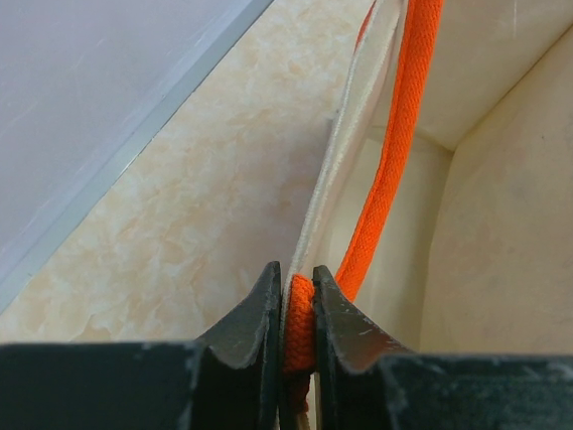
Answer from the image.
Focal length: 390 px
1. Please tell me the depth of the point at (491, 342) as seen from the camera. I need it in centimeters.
26.9 cm
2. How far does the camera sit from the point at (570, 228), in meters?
0.240 m
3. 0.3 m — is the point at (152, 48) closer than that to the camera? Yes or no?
no
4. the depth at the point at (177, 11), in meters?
0.419 m
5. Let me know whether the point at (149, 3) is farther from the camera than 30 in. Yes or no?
no
